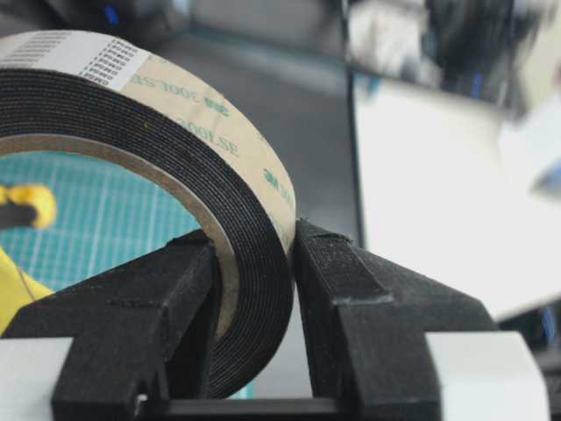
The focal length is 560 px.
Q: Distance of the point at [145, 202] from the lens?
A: 575 millimetres
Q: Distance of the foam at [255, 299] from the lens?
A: 139 millimetres
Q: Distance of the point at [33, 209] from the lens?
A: 335 millimetres
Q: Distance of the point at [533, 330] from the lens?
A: 361 millimetres
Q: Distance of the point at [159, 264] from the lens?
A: 116 millimetres
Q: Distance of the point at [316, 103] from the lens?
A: 715 millimetres
